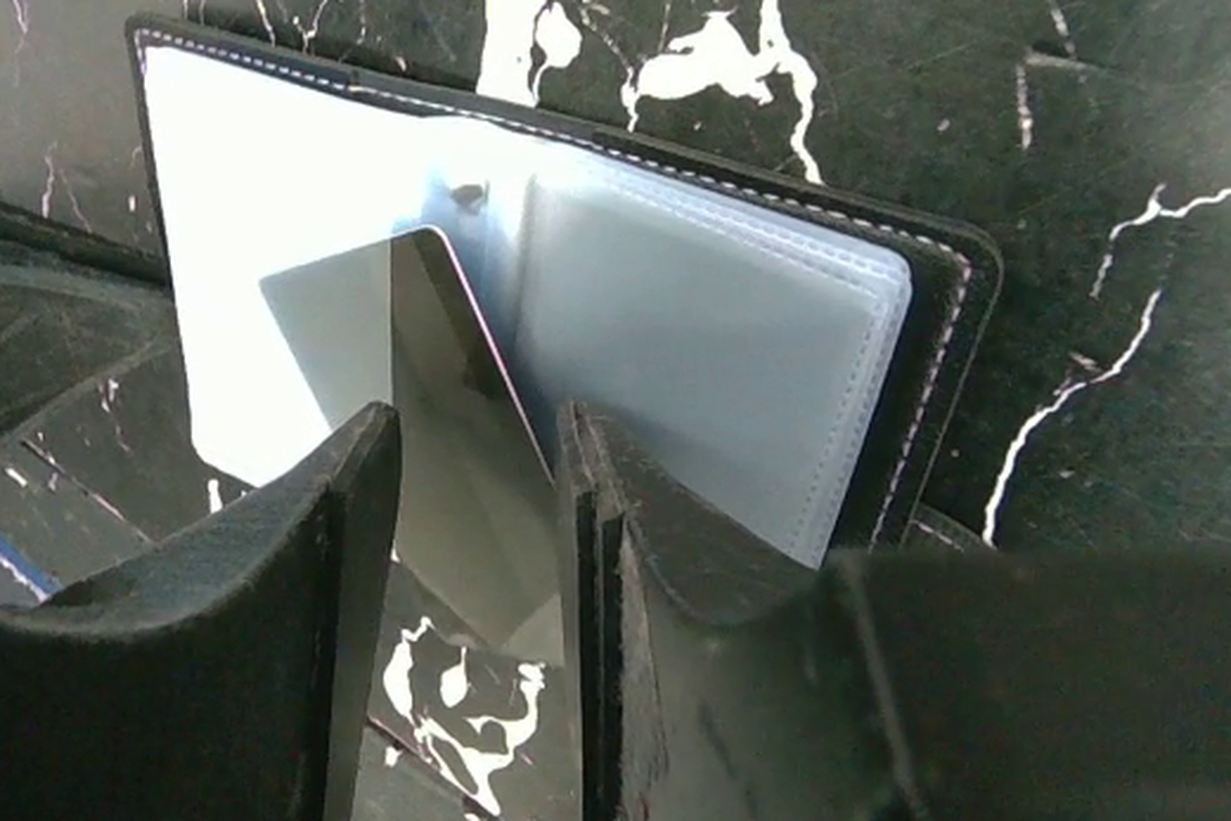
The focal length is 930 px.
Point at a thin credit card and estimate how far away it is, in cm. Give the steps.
Position in the image: (379, 325)
Opposite edges: (348, 252), (533, 659)
Apparent span = sqrt((533 - 348)^2 + (659 - 252)^2) = 447 px
Physical span ≈ 8.7 cm
Depth = focal length * physical span / apparent span = 930 * 8.7 / 447 = 18.1 cm
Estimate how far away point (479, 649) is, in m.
0.205
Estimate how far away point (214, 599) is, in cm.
6.5
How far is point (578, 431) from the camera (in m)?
0.125
